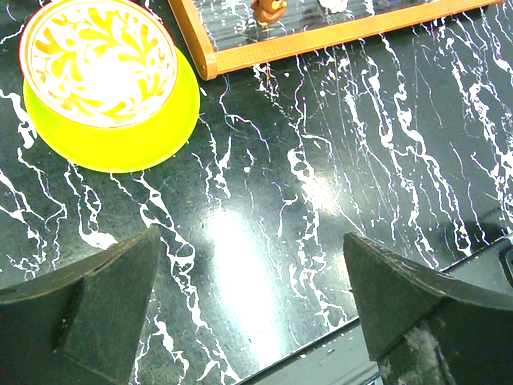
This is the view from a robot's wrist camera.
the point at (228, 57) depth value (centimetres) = 32
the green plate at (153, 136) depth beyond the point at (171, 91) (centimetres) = 5
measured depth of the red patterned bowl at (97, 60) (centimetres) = 28
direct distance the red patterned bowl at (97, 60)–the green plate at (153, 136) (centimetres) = 8
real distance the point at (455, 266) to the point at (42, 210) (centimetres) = 47
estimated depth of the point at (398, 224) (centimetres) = 38
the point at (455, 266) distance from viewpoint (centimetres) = 40
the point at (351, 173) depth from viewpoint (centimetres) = 37
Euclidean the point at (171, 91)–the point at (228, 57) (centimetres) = 9
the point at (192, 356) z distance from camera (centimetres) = 29
